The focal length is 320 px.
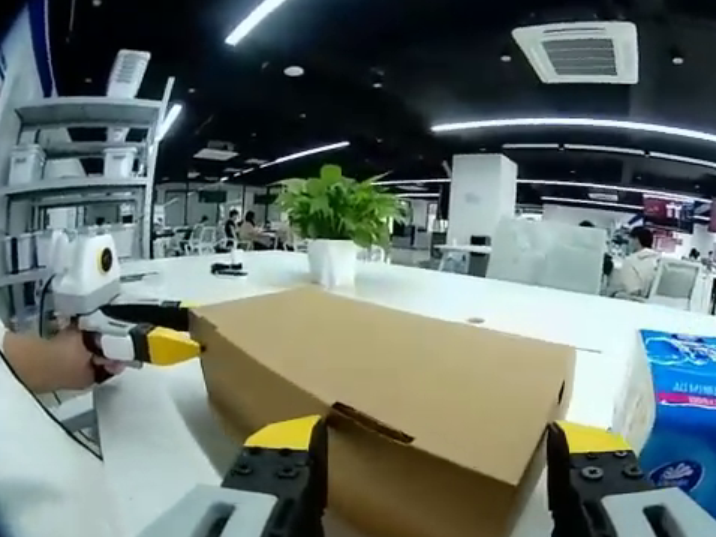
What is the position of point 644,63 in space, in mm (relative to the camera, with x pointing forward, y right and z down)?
(1458, 2367, -1940)

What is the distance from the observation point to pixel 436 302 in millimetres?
730

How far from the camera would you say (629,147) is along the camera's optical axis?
3266 mm

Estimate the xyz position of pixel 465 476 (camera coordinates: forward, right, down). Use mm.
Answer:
(78, 30, 65)

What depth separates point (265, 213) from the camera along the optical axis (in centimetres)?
614.1

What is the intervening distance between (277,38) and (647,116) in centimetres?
416.0

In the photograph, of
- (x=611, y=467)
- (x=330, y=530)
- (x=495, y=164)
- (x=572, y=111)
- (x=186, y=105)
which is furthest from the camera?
(x=495, y=164)

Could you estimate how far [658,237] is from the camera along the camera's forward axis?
7.003 feet

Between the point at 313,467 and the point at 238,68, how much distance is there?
12.893ft

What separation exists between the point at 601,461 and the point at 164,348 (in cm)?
27.2

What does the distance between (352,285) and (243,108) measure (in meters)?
4.242

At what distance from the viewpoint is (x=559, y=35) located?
147.6cm

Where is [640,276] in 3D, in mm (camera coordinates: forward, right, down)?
(1694, 2120, 40)

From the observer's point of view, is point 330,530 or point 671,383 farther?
point 330,530

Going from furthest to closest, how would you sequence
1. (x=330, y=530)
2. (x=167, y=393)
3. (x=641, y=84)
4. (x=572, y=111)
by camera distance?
(x=572, y=111)
(x=641, y=84)
(x=167, y=393)
(x=330, y=530)

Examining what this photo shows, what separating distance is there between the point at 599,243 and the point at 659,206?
100.26 inches

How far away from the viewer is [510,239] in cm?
114.0

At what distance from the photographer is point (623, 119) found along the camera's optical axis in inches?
98.25

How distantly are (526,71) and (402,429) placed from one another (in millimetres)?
3443

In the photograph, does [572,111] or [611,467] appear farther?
[572,111]

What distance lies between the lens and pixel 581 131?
341.4 centimetres

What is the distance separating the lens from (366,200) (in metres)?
0.852

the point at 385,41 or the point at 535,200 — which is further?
the point at 535,200
